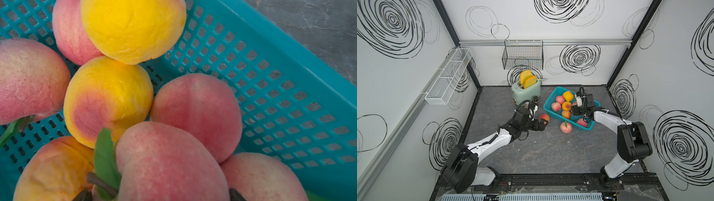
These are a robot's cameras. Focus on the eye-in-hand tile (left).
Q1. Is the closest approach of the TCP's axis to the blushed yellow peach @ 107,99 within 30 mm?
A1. no

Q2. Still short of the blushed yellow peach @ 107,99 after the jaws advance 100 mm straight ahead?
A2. no

